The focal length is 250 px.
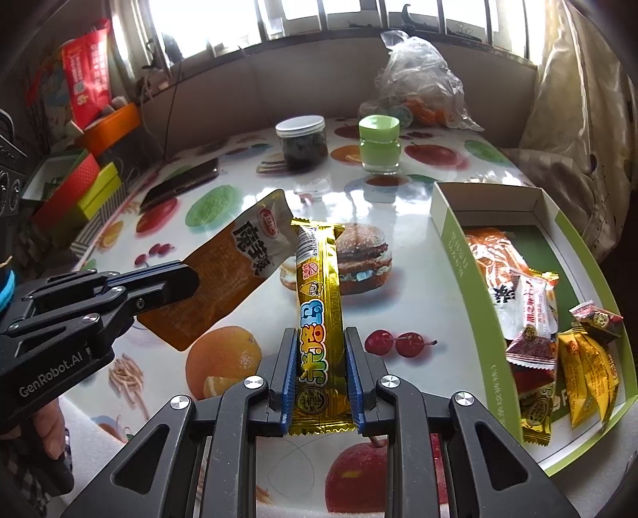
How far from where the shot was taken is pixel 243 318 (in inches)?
7.16

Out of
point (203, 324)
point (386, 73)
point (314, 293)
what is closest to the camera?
point (314, 293)

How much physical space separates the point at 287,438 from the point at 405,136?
1.472ft

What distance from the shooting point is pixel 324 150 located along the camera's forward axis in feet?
1.071

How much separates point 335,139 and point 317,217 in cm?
22.6

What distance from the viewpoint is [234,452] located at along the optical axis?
0.048 m

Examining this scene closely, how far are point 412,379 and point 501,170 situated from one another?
1.087 feet

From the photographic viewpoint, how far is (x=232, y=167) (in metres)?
0.371

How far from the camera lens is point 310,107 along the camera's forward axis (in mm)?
483

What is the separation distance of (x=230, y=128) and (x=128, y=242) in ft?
1.281

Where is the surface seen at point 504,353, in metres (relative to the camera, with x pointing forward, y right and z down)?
(0.099, 0.101, 0.045)

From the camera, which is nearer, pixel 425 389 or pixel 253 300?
pixel 425 389

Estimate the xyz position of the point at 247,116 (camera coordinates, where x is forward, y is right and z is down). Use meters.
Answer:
(0.499, -0.175, -0.380)

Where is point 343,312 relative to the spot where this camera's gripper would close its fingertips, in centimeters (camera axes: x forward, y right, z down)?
(4.4, 1.7, -0.7)

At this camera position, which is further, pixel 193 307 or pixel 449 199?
pixel 449 199

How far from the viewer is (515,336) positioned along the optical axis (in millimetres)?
107

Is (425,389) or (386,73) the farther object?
(386,73)

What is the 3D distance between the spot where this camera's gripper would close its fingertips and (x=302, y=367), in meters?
0.030

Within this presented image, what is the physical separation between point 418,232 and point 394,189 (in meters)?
0.074

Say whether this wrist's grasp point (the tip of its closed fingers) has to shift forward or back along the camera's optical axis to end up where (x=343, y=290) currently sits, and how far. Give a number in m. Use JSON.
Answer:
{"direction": "forward", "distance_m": 0.055}

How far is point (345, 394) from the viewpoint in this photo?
9.7 cm

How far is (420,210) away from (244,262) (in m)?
0.180

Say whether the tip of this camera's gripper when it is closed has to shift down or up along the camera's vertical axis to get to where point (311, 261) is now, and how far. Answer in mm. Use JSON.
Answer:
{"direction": "up", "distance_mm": 41}

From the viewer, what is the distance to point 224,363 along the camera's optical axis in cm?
16.0

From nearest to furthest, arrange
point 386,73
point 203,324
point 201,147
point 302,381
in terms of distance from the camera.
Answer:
1. point 302,381
2. point 203,324
3. point 386,73
4. point 201,147

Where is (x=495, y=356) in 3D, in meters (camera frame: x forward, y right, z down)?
(0.109, 0.104, 0.050)

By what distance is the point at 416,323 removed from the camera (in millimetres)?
158
